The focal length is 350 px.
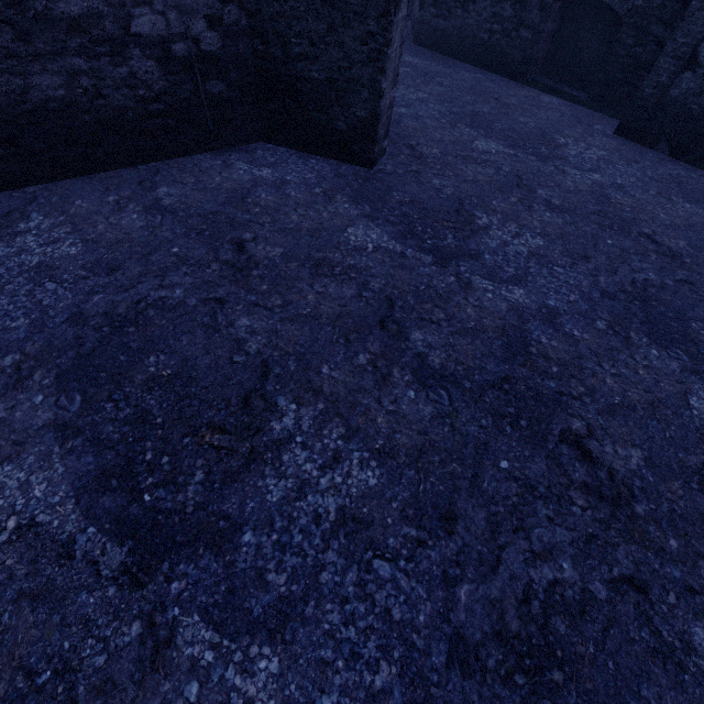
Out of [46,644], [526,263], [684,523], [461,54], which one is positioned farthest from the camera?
[461,54]

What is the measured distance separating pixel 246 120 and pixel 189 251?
8.08 ft

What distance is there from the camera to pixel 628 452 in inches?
94.9

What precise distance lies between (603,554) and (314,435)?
1809mm

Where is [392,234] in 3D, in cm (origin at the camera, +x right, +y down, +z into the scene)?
(43, -126, 379)

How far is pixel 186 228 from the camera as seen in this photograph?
3562 mm

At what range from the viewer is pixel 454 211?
4.20m

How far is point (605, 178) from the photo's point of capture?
5113mm

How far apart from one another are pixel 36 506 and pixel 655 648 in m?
3.29

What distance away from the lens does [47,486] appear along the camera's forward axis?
198 centimetres

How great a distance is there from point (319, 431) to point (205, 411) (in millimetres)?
773

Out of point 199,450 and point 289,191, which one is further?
point 289,191

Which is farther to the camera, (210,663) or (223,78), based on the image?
(223,78)

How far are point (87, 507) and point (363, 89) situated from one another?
15.4 feet

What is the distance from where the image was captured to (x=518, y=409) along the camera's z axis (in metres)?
2.55

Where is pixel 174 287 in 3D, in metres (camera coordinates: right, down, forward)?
(-1.53, -0.55, 3.03)

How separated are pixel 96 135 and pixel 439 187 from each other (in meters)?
3.98

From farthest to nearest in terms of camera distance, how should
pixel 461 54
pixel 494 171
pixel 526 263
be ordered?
pixel 461 54 → pixel 494 171 → pixel 526 263

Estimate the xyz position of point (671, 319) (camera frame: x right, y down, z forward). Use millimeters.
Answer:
(3002, -305, 3307)

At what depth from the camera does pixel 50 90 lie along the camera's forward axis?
341cm

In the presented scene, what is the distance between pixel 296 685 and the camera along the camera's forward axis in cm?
156

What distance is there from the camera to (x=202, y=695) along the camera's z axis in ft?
4.99

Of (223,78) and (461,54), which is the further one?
(461,54)
